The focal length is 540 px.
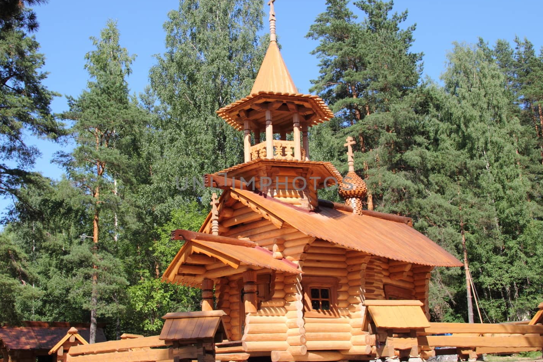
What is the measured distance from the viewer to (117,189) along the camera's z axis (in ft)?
106

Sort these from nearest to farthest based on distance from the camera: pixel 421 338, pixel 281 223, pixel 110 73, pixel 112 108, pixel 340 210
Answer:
pixel 421 338 < pixel 281 223 < pixel 340 210 < pixel 112 108 < pixel 110 73

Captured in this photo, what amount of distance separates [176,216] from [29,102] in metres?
9.03

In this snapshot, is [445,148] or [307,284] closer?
[307,284]

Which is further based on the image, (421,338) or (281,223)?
(281,223)

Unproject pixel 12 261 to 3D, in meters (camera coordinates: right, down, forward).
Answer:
(-9.06, 2.83, 18.60)

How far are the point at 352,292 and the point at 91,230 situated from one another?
67.3 feet

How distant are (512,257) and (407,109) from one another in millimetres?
10284

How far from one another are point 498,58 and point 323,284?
40.8 meters

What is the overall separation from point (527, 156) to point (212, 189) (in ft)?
75.8

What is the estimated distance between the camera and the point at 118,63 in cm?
3697

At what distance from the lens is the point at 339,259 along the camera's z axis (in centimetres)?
1521

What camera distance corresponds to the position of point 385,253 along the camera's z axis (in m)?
14.7

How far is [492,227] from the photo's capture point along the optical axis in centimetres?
3045

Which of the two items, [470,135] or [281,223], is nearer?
[281,223]

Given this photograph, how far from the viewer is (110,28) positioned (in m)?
38.6

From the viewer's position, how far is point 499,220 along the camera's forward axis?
104 feet

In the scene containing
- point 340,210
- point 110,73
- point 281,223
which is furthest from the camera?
point 110,73

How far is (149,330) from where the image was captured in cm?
2999

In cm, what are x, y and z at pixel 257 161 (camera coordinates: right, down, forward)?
(-41, -58, 1591)

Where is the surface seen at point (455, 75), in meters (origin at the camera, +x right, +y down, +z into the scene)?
(13.54, -7.76, 39.76)

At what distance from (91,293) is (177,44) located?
14.9 metres

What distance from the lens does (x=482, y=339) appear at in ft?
38.9
